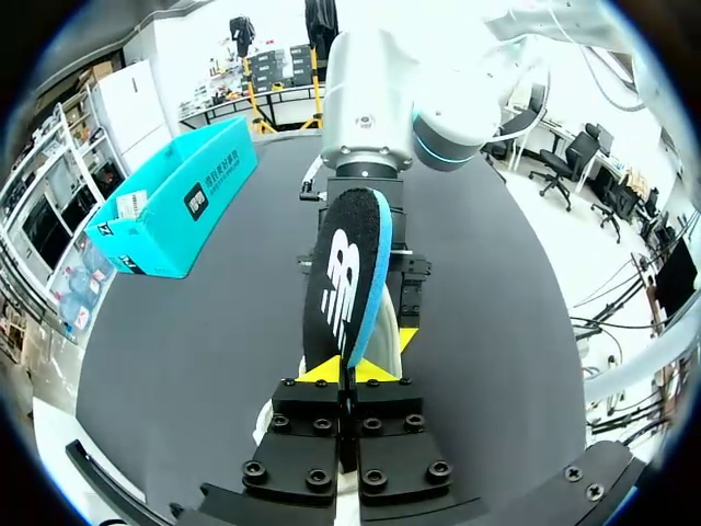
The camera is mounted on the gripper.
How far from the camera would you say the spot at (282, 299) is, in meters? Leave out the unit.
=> 0.316
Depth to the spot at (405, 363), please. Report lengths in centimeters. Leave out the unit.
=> 25.6
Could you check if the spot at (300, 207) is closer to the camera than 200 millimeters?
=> No.
